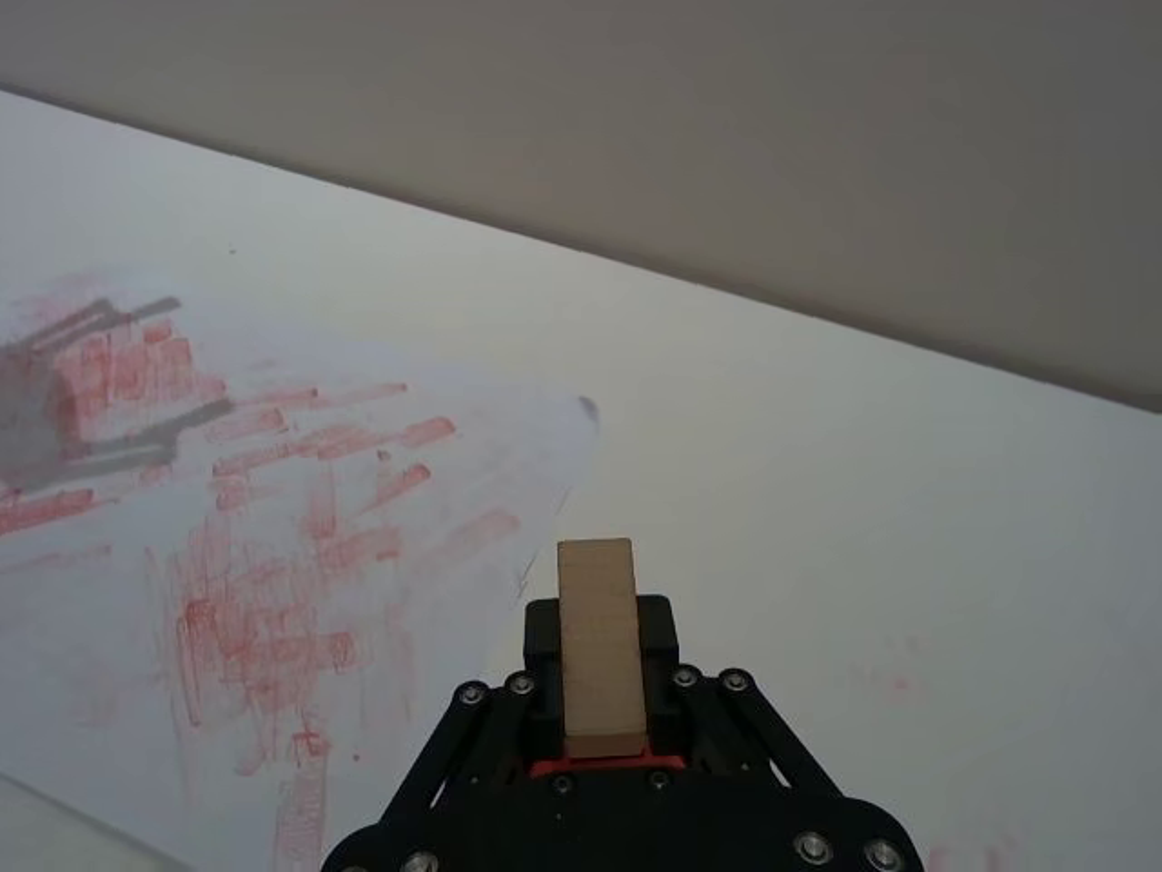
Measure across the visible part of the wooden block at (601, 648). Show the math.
True size ~ 1.7 cm
Opposite edges: (560, 650), (639, 647)
Size in pixels = sqrt((639 - 560)**2 + (650 - 647)**2) = 79 px
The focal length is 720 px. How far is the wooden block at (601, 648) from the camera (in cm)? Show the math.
Distance = focal length * true size / size in pixels = 720 * 1.7 / 79 = 15.5 cm
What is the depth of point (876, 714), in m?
0.220
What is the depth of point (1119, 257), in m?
0.273
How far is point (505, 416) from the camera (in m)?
0.284
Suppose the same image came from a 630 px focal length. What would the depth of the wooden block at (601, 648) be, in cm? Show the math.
Distance = focal length * true size / size in pixels = 630 * 1.7 / 79 = 13.6 cm
